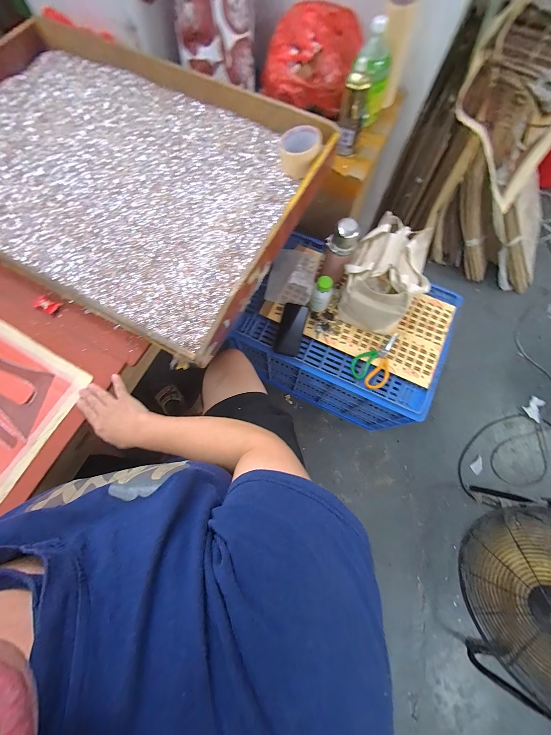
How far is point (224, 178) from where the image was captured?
612 mm

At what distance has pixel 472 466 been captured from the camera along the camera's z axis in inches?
43.34

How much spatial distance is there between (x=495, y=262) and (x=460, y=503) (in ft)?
3.850

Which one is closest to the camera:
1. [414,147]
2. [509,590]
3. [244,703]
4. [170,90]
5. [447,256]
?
[244,703]

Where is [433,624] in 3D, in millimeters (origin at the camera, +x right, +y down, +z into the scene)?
(585, 947, 959)

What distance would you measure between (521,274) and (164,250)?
1656 mm

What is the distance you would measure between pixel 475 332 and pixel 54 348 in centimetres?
163.9

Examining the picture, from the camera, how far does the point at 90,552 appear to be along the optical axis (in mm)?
188

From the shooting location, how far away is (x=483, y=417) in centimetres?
117.4

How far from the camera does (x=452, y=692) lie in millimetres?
894

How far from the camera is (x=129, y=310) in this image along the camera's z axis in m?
0.513

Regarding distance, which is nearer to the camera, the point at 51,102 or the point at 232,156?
the point at 232,156

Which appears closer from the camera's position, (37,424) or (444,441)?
(37,424)

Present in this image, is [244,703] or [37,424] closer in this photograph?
[244,703]

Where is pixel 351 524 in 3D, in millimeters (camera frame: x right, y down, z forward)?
(68, 141, 233)

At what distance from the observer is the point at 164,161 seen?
639 mm

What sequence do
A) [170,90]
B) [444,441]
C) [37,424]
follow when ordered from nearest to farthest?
[37,424] → [170,90] → [444,441]

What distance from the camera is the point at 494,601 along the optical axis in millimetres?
799

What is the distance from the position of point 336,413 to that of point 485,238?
103.5cm

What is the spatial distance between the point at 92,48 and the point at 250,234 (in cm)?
77.6

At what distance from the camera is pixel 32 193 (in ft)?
2.014

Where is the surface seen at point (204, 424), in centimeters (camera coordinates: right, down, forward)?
(-10.1, 8.1, 37.0)

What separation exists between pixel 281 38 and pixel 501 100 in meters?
0.829
